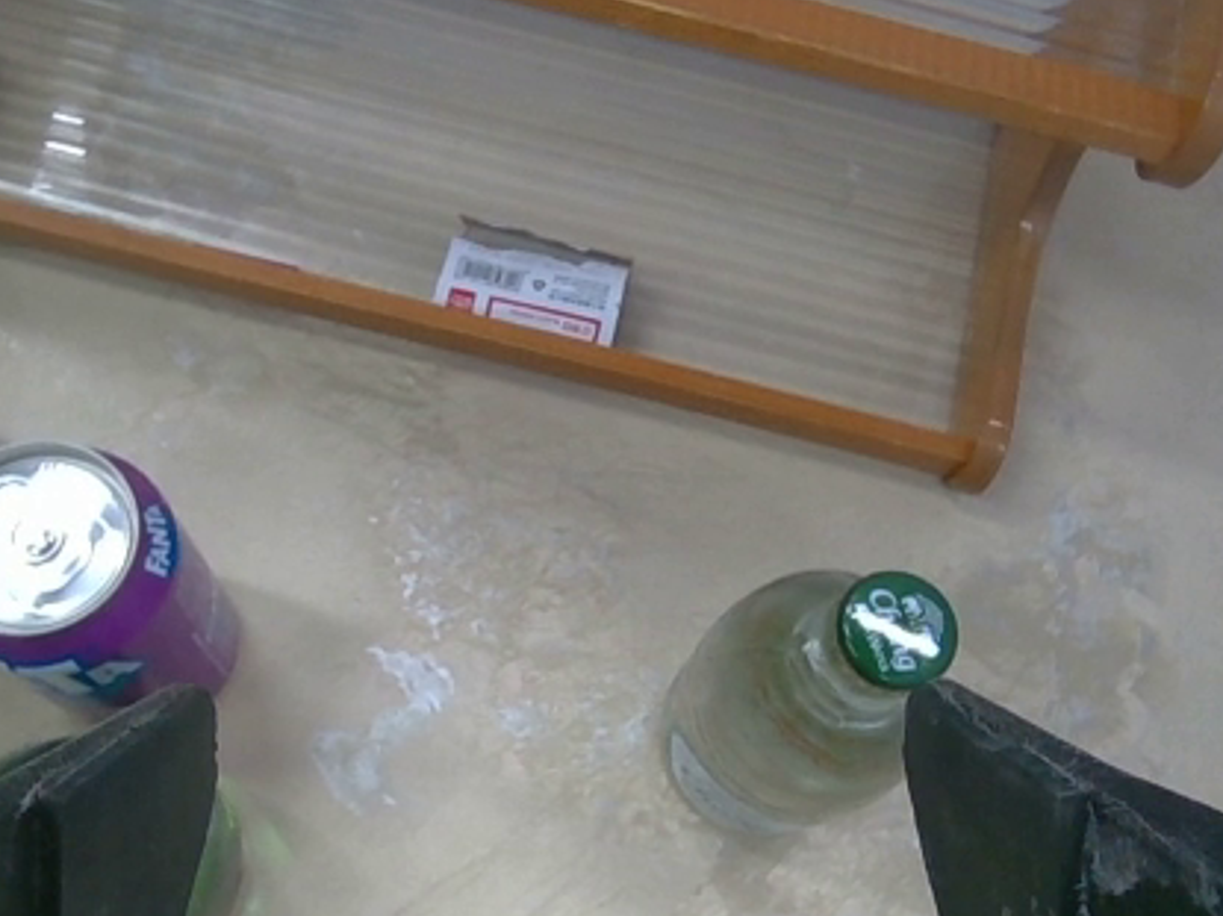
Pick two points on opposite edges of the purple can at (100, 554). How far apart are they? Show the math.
True size ≈ 6.2 cm
Opposite edges: (35, 681), (142, 475)
Size in pixels = sqrt((142 - 35)^2 + (681 - 475)^2) = 232 px
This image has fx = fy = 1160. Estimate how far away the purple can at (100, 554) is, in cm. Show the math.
Distance from the camera = focal length * true size / size in pixels = 1160 * 6.2 / 232 = 31.0 cm
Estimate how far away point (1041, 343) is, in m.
0.47
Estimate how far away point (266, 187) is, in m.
0.47
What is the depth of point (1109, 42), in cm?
37.6
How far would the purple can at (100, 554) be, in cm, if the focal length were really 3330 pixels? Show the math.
Distance from the camera = focal length * true size / size in pixels = 3330 * 6.2 / 232 = 89.0 cm
